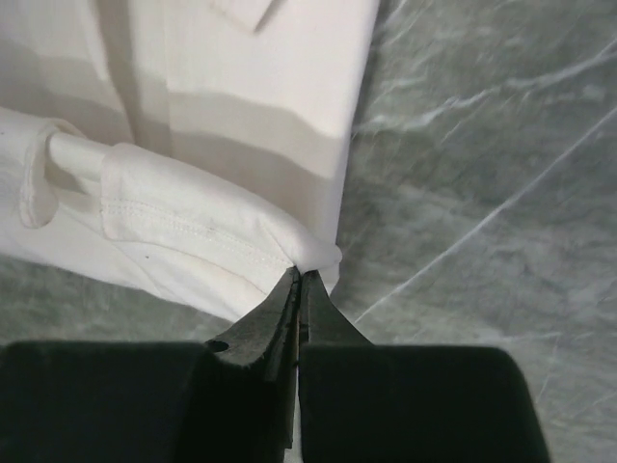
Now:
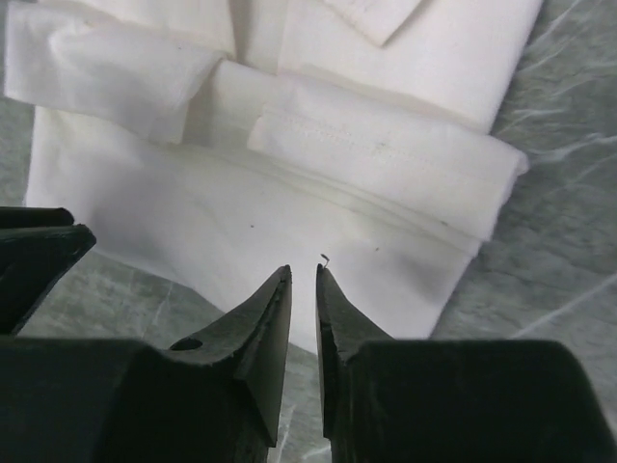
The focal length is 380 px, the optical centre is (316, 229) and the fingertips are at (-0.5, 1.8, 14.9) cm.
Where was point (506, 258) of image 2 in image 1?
[397, 212]
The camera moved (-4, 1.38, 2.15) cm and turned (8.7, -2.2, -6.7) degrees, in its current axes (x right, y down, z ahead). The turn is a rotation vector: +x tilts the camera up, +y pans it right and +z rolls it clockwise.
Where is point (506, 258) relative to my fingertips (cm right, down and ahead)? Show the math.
Match in image 1: (397, 212)
Lens distortion: small
Without the rotation = (397, 212) rotated by (-8.7, 2.2, 6.7) degrees = (411, 280)
Disparity in x = 411 - 506 = -95 px
Pixels from centre = 411 - 316 = 95 px
Depth = (focal length · move right - pixels from centre · move ahead) / disparity = (380 · (-4) - 95 · 2.15) / (-95) = (-1520 - 204.25) / (-95) = -1724.25 / (-95) = 18.1 cm
Right of the camera ≈ 9.2 cm
Down from the camera ≈ 1.4 cm
From the fingertips = (right, down, depth) - fingertips = (9.2, 1.4, 18.1) - (-0.5, 1.8, 14.9) = (9.7, -0.4, 3.2) cm
If I closed now, would that point be between the fingertips? no
